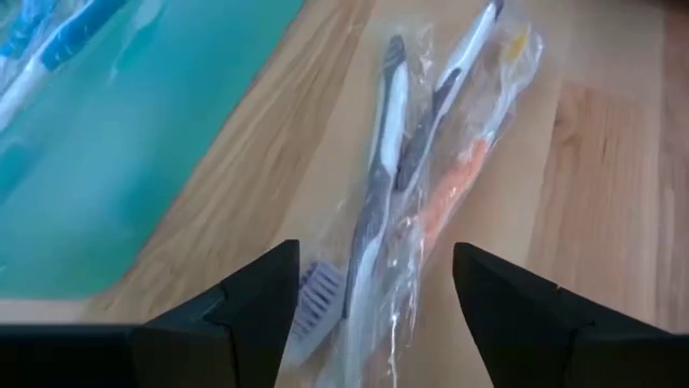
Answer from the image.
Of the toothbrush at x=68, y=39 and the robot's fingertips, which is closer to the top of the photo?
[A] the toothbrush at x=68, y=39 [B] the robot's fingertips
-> [A] the toothbrush at x=68, y=39
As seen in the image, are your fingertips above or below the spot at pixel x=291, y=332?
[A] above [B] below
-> [A] above
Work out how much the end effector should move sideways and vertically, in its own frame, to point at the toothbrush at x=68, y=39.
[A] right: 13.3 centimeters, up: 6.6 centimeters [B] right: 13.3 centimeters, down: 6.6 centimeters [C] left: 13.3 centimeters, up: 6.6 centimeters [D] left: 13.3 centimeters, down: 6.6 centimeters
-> [C] left: 13.3 centimeters, up: 6.6 centimeters
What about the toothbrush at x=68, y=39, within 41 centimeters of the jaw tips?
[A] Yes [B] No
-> [A] Yes
